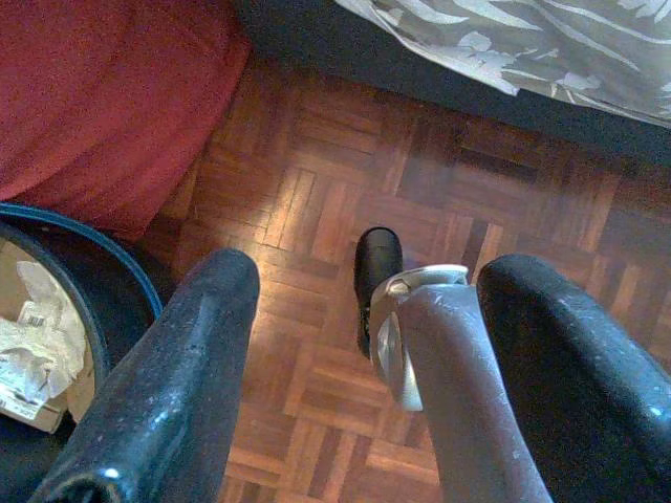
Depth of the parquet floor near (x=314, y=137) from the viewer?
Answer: About 63.3 cm from the camera.
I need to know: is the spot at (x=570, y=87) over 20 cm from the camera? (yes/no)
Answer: yes
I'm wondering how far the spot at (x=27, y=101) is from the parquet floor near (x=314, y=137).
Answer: About 36.8 cm, straight-line.
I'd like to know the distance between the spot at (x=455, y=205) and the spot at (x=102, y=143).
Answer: Around 47.4 cm, point to point.
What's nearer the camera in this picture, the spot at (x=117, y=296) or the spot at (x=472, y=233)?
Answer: The spot at (x=117, y=296) is the nearer one.
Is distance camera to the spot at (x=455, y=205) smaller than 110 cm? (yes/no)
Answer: yes
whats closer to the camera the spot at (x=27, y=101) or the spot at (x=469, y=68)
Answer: Looks like the spot at (x=27, y=101).
